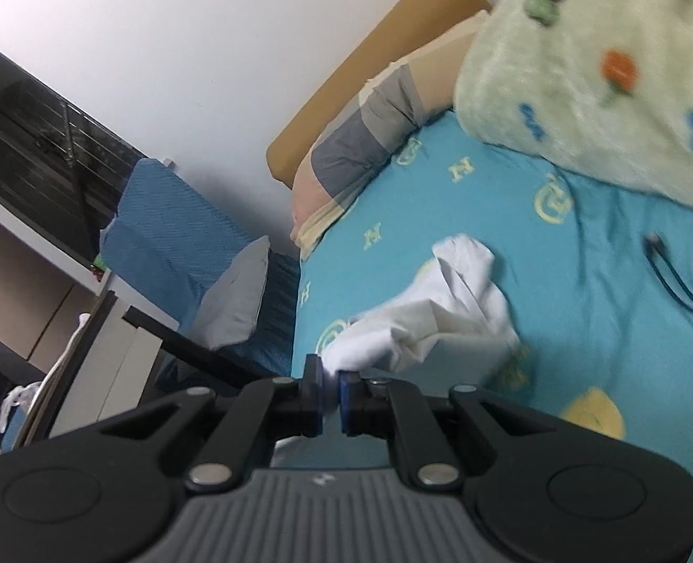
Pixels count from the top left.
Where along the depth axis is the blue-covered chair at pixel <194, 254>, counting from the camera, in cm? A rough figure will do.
132 centimetres
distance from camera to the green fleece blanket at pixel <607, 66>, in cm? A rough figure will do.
25 centimetres
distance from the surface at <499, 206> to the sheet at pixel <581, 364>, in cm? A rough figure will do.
26 centimetres
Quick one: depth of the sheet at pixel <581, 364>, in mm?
270 millimetres
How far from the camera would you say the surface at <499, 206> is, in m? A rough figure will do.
0.47 metres
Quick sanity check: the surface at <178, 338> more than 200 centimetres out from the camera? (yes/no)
no
